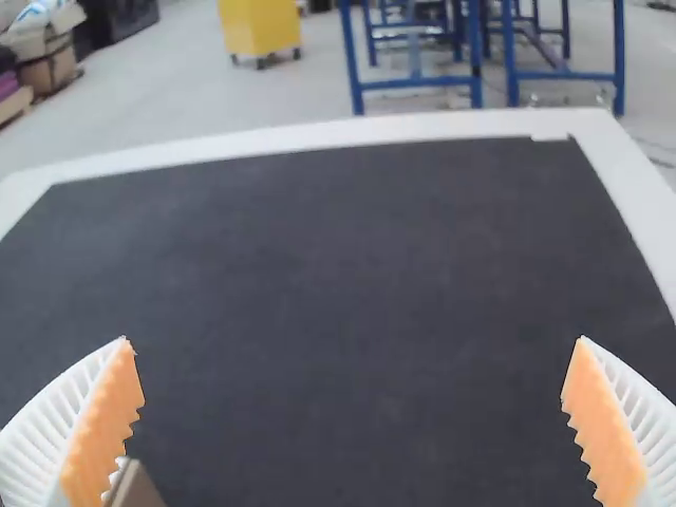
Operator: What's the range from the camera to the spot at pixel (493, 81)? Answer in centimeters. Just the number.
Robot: 372.7
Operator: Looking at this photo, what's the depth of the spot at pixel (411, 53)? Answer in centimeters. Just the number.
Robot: 353.4
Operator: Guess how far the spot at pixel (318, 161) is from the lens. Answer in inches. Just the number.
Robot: 36.9
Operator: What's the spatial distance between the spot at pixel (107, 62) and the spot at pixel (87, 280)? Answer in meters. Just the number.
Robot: 6.565
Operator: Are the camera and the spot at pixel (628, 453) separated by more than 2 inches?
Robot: yes
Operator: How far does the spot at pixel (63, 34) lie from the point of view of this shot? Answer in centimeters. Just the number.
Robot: 554.2
